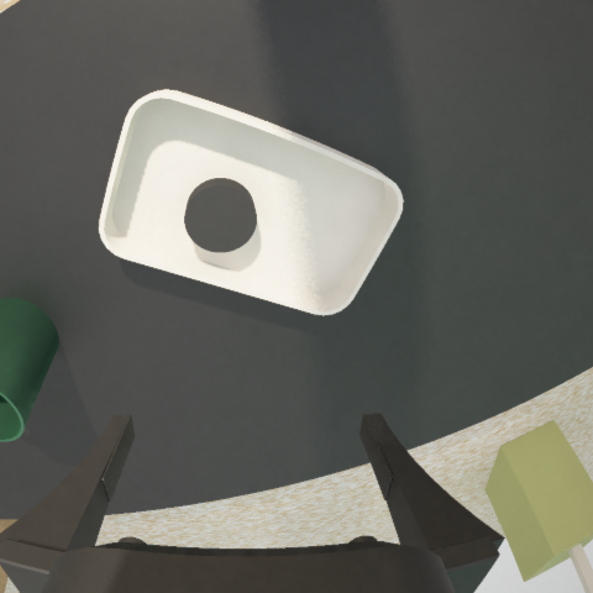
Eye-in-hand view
The gripper is lined up with the cylinder at x=220, y=215 once it moves 1.9 cm to the left and 4.0 cm up.
The gap between the jaw tips and the tray at x=285, y=183 is about 22.7 cm.
The lateral shift required before the jaws line up with the mug at x=3, y=365 is 19.8 cm to the left.
In the gripper's frame, point x=560, y=104 sits relative to its pointing line, up or down, at 16.7 cm up.
Measured from the camera, point x=560, y=104 is 25.7 cm away.
To grasp point x=335, y=74, the jaws have to slide right.
